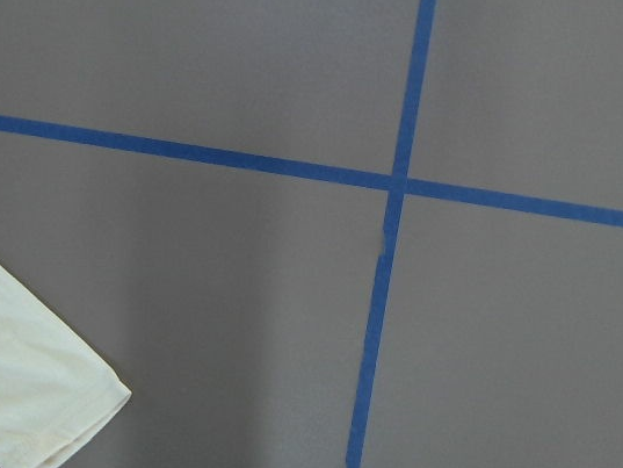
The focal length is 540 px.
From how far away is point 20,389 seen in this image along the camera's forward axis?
352 mm

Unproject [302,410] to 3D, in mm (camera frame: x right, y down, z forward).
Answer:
(-6, 115, 352)

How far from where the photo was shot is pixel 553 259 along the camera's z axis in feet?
1.136

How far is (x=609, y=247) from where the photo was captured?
345 mm

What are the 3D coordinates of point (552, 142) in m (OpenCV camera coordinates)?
(0.154, -0.058, 0.344)

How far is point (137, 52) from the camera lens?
1.135ft

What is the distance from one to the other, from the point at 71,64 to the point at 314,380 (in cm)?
26.1

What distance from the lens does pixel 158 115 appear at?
0.347 meters

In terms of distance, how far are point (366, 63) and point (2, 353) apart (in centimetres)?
30.5

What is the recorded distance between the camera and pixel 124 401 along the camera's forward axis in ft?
1.156

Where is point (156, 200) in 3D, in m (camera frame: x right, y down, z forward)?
(-0.102, -0.022, 0.349)

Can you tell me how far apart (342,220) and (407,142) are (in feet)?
0.213

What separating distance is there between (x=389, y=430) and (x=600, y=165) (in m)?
0.217

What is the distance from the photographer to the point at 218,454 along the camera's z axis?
35.4 centimetres

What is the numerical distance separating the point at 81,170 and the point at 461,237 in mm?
251

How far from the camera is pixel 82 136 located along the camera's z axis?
0.347 metres

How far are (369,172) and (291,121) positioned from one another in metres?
0.060

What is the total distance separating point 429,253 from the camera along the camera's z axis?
1.139 feet
